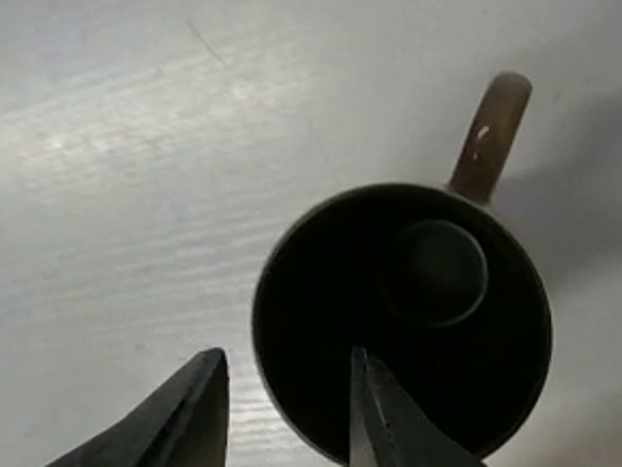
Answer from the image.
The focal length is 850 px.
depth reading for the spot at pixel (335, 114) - 27cm.
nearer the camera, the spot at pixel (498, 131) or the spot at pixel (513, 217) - The spot at pixel (498, 131).
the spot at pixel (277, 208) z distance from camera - 28cm.
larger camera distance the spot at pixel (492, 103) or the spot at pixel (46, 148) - The spot at pixel (46, 148).
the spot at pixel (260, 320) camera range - 19cm.
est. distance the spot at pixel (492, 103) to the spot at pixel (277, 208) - 11cm.
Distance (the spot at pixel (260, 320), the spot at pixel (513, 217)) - 11cm.
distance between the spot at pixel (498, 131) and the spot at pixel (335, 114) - 9cm.
